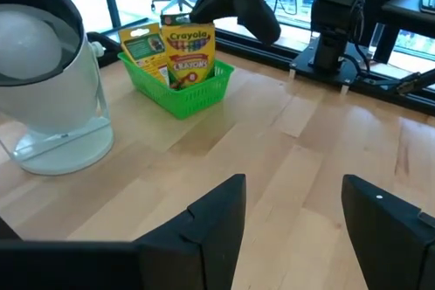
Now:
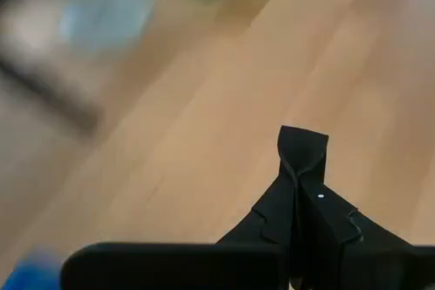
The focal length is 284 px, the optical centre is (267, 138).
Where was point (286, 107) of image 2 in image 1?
hidden
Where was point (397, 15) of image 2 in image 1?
[337, 146]
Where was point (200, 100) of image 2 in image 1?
[154, 218]
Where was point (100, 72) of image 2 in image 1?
[52, 187]
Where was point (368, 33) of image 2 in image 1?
[314, 160]
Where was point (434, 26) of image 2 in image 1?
[368, 156]
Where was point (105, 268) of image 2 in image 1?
on the gripper
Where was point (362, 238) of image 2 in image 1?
on the gripper
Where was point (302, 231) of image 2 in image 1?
on the gripper
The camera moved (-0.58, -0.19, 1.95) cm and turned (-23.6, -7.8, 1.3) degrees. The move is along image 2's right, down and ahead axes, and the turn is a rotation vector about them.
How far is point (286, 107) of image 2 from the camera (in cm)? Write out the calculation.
Same point in image 1: hidden, so can't triangulate
Depth ≈ 28.8 cm
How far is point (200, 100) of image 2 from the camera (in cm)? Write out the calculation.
Same point in image 1: (154, 218)
Lens distortion: small
Corrected for the turn = (154, 218) rotated by (23.6, 7.8, -1.3) degrees = (200, 100)
Disparity in x = 200 − 200 = 0 px, too small to triangulate
Depth ≈ 29.3 cm
